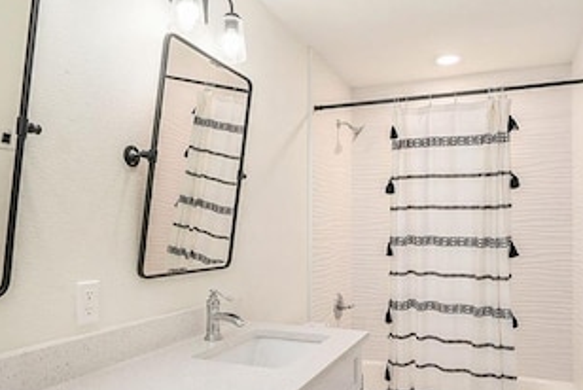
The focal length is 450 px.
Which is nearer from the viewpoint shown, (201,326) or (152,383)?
(152,383)

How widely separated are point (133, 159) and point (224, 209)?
0.49 metres

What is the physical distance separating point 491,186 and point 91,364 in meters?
1.95

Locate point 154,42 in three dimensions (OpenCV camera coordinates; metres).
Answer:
(-0.43, -0.47, 1.52)

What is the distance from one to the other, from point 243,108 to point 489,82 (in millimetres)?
1947

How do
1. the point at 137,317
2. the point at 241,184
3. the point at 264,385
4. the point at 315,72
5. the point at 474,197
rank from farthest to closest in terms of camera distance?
the point at 315,72, the point at 474,197, the point at 241,184, the point at 137,317, the point at 264,385

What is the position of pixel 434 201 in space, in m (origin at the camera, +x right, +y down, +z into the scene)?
(0.77, 0.05, 2.38)

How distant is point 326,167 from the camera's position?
2.92 m

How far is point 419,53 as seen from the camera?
2751 millimetres

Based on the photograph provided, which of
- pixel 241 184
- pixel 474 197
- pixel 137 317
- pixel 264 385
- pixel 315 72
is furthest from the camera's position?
pixel 315 72

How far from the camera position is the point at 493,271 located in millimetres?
2227

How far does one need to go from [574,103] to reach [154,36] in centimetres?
249

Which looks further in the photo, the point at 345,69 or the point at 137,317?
the point at 345,69

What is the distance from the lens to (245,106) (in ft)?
6.43

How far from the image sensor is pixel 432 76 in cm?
314

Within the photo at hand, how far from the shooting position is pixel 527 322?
2.80m

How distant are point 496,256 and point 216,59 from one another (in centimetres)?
162

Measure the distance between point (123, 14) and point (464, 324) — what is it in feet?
6.68

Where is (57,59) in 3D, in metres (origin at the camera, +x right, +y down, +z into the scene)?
(-0.58, -0.33, 1.21)

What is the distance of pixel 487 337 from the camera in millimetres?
2222

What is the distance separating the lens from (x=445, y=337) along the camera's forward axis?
2.30 metres

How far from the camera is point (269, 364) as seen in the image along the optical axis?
159cm

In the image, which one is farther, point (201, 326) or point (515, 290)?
point (515, 290)
